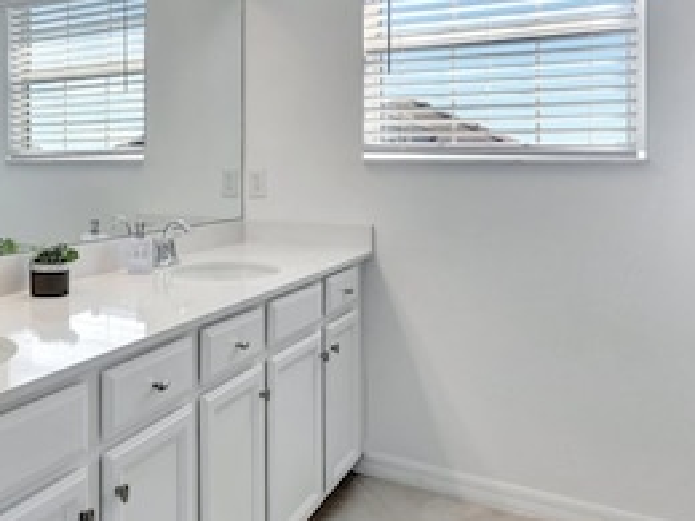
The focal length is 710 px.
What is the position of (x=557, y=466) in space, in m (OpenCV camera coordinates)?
(0.65, 0.67, 2.81)

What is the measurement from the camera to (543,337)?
9.05ft

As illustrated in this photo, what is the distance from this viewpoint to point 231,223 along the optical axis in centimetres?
289

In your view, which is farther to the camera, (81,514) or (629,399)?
(629,399)

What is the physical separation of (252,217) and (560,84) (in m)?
1.22

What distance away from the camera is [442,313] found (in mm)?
2835

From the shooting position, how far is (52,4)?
1908 millimetres

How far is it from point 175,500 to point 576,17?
1979 millimetres

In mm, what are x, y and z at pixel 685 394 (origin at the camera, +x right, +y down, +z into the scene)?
(983, 383, 2664)

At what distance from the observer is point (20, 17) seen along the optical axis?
1.78m

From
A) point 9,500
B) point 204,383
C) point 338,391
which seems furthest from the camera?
point 338,391

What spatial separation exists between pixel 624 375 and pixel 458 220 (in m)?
0.69

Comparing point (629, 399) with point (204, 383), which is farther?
point (629, 399)

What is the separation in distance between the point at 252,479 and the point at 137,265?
73 cm

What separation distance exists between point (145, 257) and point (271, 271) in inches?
16.5

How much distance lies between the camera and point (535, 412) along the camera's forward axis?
2803mm

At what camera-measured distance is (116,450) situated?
137cm

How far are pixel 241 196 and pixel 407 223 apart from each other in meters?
0.67

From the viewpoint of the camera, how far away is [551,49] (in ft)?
8.45

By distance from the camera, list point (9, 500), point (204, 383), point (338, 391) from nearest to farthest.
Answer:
1. point (9, 500)
2. point (204, 383)
3. point (338, 391)

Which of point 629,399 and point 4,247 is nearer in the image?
point 4,247

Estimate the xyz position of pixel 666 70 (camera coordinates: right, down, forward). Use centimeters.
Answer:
(94, -61, 250)

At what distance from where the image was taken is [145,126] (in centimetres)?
238
